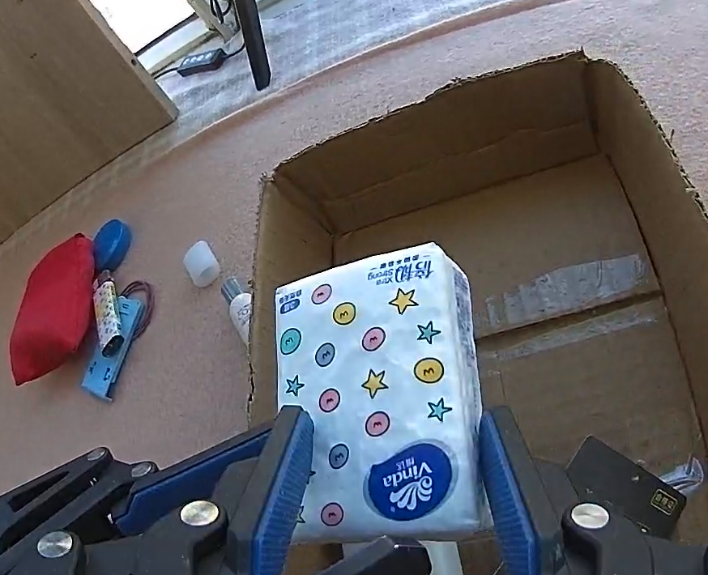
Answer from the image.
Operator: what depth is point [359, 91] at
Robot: 33.1 cm
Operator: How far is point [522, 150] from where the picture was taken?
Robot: 22.2 cm
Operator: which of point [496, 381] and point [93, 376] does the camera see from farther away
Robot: point [93, 376]
